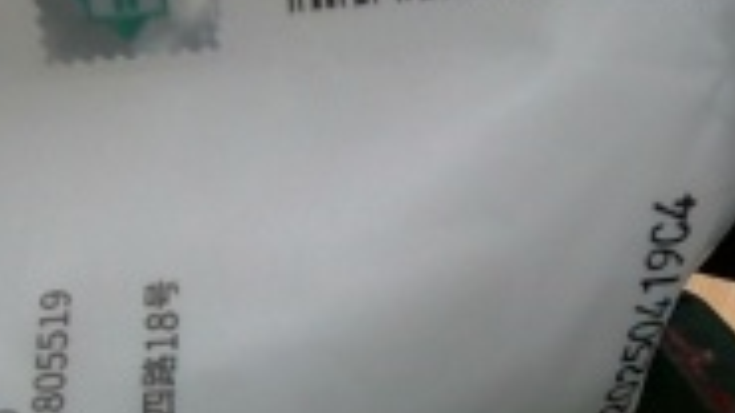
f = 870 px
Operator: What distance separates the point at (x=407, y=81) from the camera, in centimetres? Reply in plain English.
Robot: The distance from the camera to the point at (x=407, y=81) is 6.4 cm.
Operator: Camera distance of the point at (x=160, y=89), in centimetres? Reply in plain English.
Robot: The range from the camera to the point at (x=160, y=89) is 6.5 cm.
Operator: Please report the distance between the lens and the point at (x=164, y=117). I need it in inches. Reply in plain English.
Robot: In camera coordinates, the point at (x=164, y=117) has a depth of 2.5 in.
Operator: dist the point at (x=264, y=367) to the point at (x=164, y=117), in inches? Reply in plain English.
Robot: The actual distance between the point at (x=264, y=367) and the point at (x=164, y=117) is close to 0.8 in.
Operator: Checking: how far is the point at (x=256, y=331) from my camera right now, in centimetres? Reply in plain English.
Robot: The estimated depth of the point at (x=256, y=331) from the camera is 6.1 cm.
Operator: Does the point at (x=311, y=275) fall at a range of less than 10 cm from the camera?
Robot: yep
